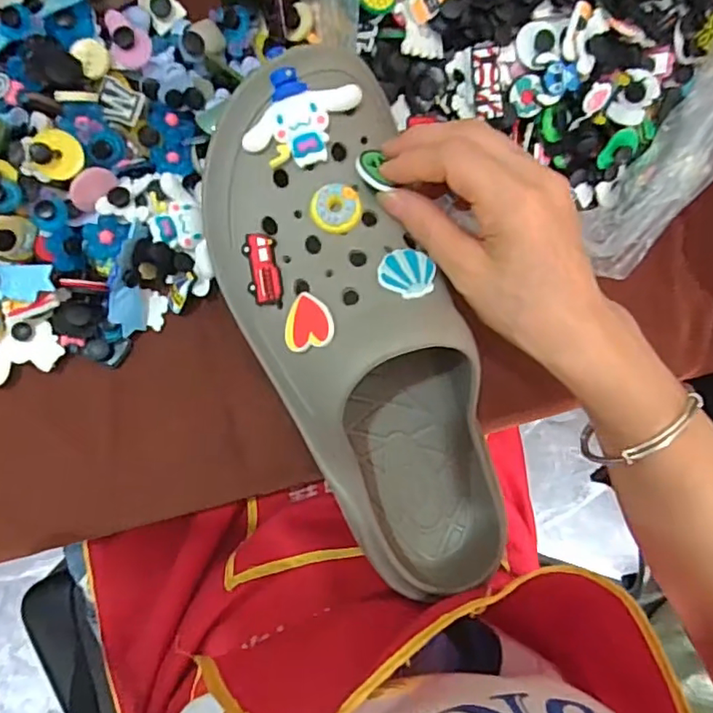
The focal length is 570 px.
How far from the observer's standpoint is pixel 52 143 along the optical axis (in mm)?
289

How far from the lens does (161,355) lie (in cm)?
33.0

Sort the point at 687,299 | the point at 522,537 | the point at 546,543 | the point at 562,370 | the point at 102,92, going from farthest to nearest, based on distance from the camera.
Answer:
the point at 546,543, the point at 522,537, the point at 687,299, the point at 102,92, the point at 562,370

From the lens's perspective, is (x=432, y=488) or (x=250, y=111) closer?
(x=250, y=111)

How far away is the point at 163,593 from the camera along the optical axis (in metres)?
0.385

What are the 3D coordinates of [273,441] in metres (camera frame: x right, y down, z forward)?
(-0.049, 0.050, 0.336)

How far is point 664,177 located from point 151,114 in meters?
0.302

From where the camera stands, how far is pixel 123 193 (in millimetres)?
304

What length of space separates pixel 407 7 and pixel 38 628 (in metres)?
0.591

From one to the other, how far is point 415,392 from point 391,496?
64 mm

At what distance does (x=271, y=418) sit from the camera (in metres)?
0.336

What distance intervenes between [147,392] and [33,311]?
0.240ft

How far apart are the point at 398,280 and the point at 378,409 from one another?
3.93 inches

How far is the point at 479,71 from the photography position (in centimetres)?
31.2

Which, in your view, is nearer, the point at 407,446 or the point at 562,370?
the point at 562,370

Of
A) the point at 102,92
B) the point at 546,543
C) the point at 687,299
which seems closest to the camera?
the point at 102,92

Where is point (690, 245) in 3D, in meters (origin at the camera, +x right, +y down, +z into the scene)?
(0.225, -0.075, 0.381)

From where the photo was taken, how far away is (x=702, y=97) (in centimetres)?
32.3

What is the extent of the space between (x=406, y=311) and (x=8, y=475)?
243 millimetres

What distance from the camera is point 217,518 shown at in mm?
394

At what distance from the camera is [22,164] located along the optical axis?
0.292 metres

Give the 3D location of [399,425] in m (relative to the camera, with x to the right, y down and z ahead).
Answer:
(0.025, 0.040, 0.333)
